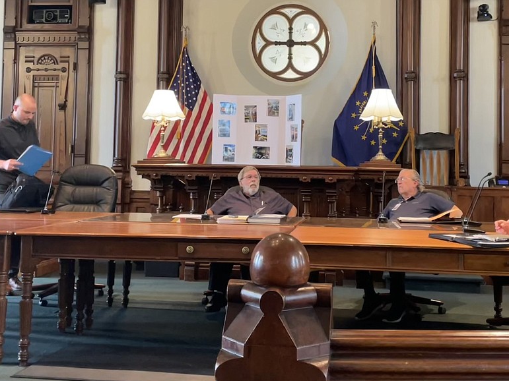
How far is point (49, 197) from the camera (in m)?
3.229
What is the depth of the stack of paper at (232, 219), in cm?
293.8
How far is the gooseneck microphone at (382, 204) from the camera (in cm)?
321.3
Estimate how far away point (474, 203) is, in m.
2.540
